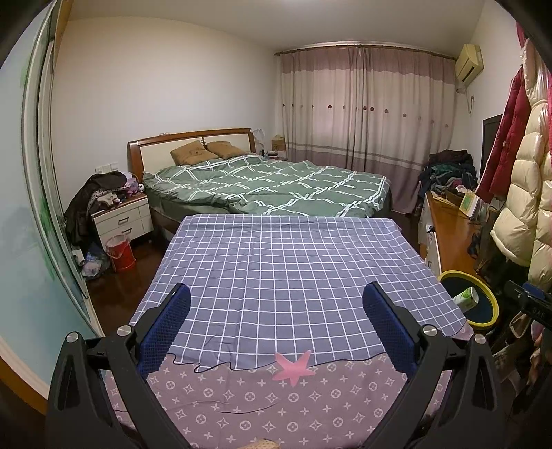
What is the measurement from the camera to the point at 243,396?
0.192 meters

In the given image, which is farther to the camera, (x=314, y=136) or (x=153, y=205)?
(x=314, y=136)

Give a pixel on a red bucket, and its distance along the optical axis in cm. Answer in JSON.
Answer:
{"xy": [121, 252], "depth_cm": 140.5}

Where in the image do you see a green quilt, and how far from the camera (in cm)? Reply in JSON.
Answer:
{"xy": [269, 187], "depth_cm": 158.1}

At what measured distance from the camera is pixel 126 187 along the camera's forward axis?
1.578 metres

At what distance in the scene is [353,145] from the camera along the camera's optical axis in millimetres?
2847

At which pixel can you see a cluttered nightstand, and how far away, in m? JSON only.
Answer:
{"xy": [121, 214], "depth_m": 1.520}

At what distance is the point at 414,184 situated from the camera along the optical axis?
245.2cm

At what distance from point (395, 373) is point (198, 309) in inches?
12.56

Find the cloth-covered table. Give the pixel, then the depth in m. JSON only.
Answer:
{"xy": [286, 276], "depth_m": 0.405}

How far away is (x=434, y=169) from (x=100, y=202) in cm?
326.6

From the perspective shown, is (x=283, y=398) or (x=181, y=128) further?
(x=181, y=128)

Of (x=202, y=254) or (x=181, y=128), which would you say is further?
(x=181, y=128)

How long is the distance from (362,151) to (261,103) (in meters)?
1.802

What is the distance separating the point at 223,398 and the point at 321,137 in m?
3.414

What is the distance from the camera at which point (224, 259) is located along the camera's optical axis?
45.4cm

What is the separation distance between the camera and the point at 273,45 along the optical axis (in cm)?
260.5

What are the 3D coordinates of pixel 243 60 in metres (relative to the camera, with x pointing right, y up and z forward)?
(-0.468, 2.545, 2.486)

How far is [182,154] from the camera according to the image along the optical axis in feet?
6.928

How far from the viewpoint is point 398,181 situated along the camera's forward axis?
2590 mm

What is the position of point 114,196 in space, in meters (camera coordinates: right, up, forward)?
(-1.384, 0.268, 1.446)
